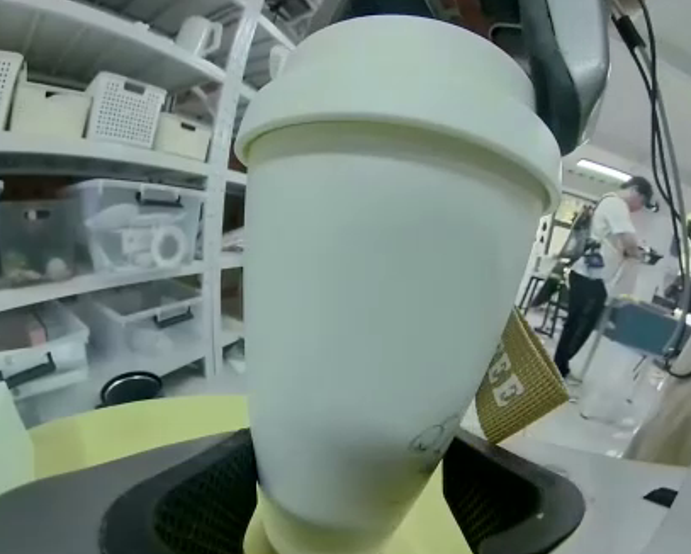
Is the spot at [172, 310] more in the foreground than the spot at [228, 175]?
yes

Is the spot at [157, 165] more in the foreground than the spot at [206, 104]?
yes

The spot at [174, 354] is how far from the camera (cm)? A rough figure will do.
101 centimetres

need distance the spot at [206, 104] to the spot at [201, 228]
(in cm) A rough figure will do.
59 centimetres

